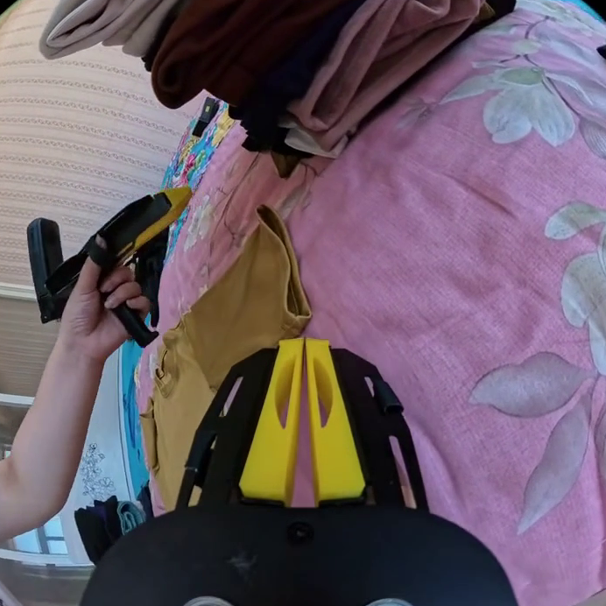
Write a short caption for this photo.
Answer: Sorting folded clothes with hand-held grippers
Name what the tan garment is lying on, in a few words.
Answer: a pink floral bedspread
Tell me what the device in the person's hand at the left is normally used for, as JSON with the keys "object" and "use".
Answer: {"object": "hand-held gripper", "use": "grasping and picking up objects"}
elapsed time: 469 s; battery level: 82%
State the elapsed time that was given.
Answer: The elapsed time is 469 s.
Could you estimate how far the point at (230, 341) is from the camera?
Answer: 270 mm
